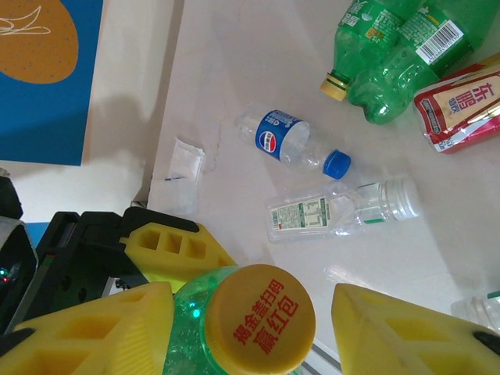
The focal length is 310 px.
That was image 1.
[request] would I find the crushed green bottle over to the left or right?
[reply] right
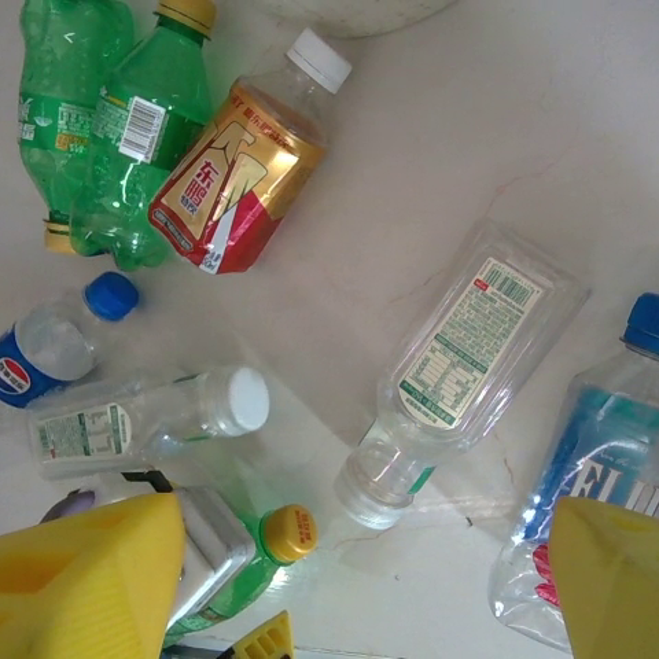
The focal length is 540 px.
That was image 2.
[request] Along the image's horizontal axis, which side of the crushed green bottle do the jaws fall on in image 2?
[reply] right
